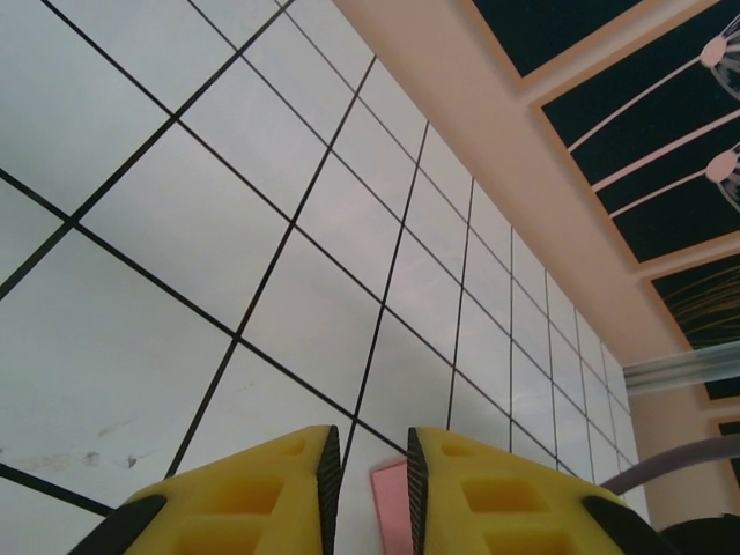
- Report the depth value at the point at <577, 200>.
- approx. 62.7 cm
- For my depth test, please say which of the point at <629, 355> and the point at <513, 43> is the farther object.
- the point at <629, 355>
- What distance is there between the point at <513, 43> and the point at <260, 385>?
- approx. 45.6 cm
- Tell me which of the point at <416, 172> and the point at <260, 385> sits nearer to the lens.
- the point at <260, 385>
